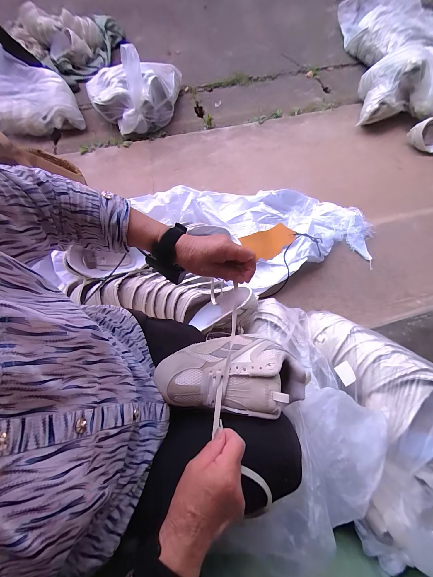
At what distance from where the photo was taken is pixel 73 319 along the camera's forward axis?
0.246m

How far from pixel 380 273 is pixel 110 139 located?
142.4 cm

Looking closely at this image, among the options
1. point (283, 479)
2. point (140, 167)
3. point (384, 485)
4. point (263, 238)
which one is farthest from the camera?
point (140, 167)

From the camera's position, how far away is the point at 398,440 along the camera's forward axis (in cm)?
51.0

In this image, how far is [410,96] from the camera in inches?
45.65

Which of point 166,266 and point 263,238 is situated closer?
point 166,266

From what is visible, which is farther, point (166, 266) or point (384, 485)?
point (384, 485)

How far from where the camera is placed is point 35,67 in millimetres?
1207

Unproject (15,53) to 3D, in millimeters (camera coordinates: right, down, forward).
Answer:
(-1011, -1182, 1169)

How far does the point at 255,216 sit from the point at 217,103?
95.3cm

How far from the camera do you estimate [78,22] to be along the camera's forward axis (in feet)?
4.403

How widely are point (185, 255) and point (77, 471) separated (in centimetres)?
26.3

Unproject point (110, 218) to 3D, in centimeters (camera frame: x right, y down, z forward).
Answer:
(-14.8, -9.8, 32.4)

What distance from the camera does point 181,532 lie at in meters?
0.236

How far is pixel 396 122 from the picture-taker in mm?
1237

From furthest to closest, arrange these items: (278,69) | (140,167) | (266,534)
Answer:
(278,69), (140,167), (266,534)

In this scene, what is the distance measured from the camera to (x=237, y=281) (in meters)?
0.362

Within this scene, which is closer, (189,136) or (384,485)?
(384,485)

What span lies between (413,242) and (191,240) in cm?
104.0

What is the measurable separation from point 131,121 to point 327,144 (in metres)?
0.973

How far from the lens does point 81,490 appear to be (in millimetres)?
208

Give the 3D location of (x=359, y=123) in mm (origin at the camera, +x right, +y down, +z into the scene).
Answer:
(756, -870, 1226)

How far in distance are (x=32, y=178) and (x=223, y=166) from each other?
0.980m
